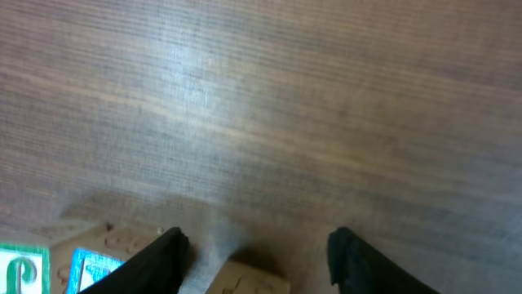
Input: Before grasping the blue-lettered cube @ column 93, row 265, should you move the gripper right? (Y/N)
Output: N
Input: How far must the arm move sideways so the gripper is aligned with the green-faced cube @ column 24, row 260 (mm)? Tell me briefly.
Output: 88 mm left, more or less.
